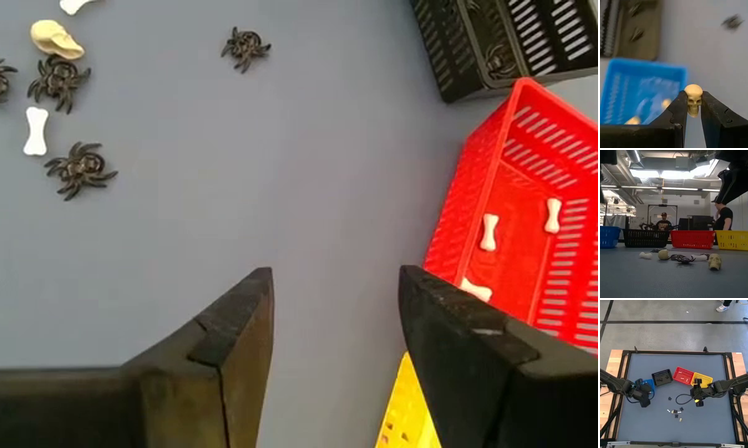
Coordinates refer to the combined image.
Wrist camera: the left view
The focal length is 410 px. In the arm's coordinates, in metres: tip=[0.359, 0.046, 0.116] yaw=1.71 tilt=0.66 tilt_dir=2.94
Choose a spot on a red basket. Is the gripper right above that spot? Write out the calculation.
Red basket: pixel (547, 243)
Spot straight below the gripper: (261, 309)
Error right in the image ≈ 0.204 m
Error up in the image ≈ 0.047 m
Image right, in the arm's axes = (cos(yaw), sin(yaw)) = (cos(1.71), sin(1.71)) = (-0.139, 0.990)
Image up, in the arm's axes = (-sin(yaw), cos(yaw)) = (-0.990, -0.139)
Move = error right × image right + error up × image up = 0.204 × (-0.139, 0.990) + 0.047 × (-0.990, -0.139) = (-0.075, 0.195) m
Goal = tip + move = (0.359, 0.046) + (-0.075, 0.195) = (0.284, 0.241) m
Length of the move = √((-0.075)² + 0.195²) = 0.209 m
Lined up (within 0.02 m)? 0.209 ≥ 0.02, so no
